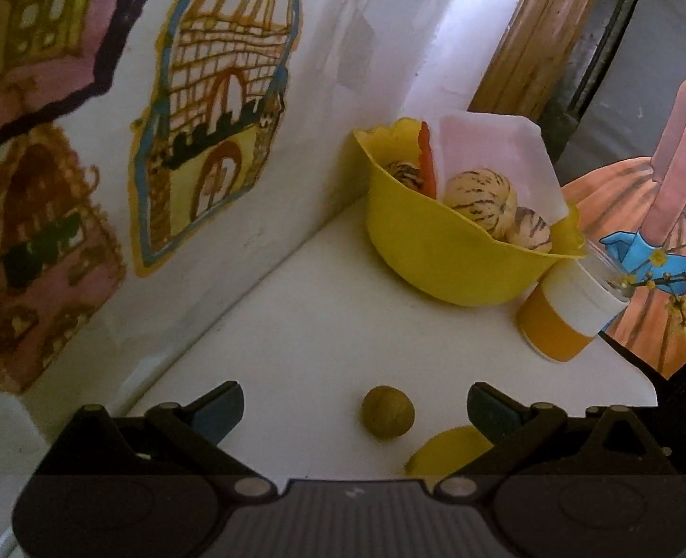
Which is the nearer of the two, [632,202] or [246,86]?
[246,86]

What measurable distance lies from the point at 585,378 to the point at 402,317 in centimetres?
21.5

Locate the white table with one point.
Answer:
[304, 330]

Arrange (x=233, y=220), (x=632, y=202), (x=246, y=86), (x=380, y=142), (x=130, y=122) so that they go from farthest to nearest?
(x=632, y=202) → (x=380, y=142) → (x=233, y=220) → (x=246, y=86) → (x=130, y=122)

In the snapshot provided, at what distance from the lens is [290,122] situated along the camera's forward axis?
0.152m

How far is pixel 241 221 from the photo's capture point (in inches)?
6.27

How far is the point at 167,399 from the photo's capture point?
0.489 feet

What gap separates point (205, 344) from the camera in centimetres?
18.2

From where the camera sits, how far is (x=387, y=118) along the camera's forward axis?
1.066 feet

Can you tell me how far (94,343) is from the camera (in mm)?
83

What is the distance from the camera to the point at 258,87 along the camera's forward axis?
0.112 metres

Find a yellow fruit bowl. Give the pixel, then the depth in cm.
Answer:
(452, 260), 23.3 cm

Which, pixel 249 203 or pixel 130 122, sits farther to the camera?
pixel 249 203

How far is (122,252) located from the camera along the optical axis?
83 mm

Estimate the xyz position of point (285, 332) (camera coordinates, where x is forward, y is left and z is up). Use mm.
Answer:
(211, 35, -32)

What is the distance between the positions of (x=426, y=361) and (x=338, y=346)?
2.53 inches

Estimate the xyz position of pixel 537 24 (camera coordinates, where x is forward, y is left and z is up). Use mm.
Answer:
(254, -200, 274)

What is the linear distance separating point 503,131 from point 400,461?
0.262 metres

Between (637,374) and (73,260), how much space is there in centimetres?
55.3
